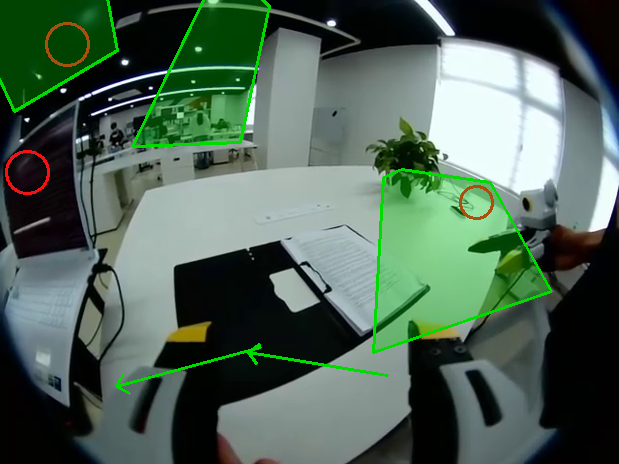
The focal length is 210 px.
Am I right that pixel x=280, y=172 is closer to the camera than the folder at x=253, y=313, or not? no
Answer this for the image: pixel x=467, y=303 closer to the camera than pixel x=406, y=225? yes
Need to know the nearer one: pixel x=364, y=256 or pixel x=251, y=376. Pixel x=251, y=376 is the nearer one.
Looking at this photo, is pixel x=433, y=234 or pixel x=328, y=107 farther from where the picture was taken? Farther: pixel x=328, y=107
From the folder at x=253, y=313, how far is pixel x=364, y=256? Around 28.3 centimetres.
